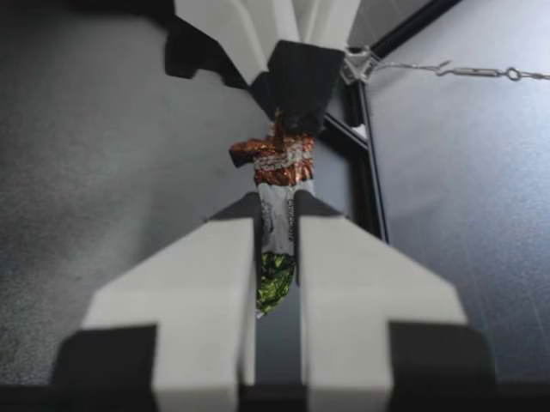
Along the viewing direction, how far away is the point at 493,32 in cm?
67cm, roughly.
Range to the point at 467,219 in cm?
About 59cm.
Would you say the point at 417,41 is behind the point at 193,129, depth-wise, from the camera's view? Yes or no?
Yes
For this image, determine the depth of the point at 49,332. (Unit: cm)
It's roughly 33cm from the lens.
Tell me the distance between the point at 131,202 and the point at 417,41. (Unit: cm)
Somewhere around 53cm.
Camera distance of the point at 45,130 in cm?
40cm, roughly.
Tell me the distance between the camera and the point at 131,202. (Unit: cm)
Looks like 42cm.
Using depth, how far is the point at 467,219 from the point at 193,129 in cm?
The distance is about 30cm.
